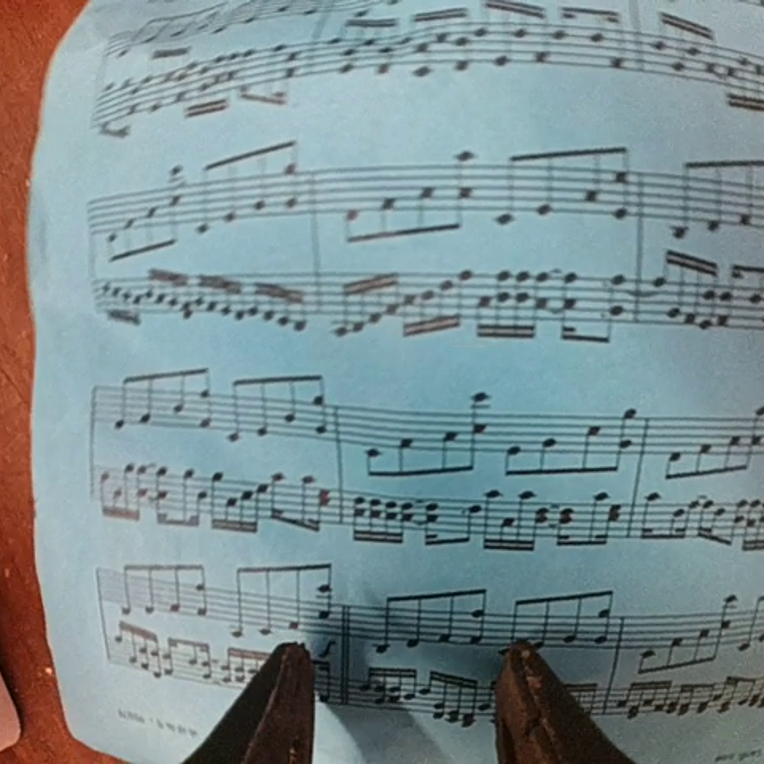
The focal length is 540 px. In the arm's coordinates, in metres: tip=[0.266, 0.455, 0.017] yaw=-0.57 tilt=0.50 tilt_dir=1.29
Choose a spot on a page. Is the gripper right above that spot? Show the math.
Page: at (451, 319)
Spot straight below the gripper: (404, 665)
Error right in the picture ≈ 0.010 m
Error up in the picture ≈ 0.064 m
Picture right, in the arm's axes = (cos(yaw), sin(yaw)) = (cos(-0.57), sin(-0.57)) = (0.842, -0.540)
Picture up, in the arm's axes = (-sin(yaw), cos(yaw)) = (0.540, 0.842)
Move = error right · picture right + error up · picture up = 0.010 · (0.842, -0.540) + 0.064 · (0.540, 0.842) = (0.043, 0.048) m
Goal = tip + move = (0.266, 0.455) + (0.043, 0.048) = (0.309, 0.503) m
Length of the move = √(0.043² + 0.048²) = 0.064 m
Lined up (within 0.02 m)? 0.064 ≥ 0.02, so no
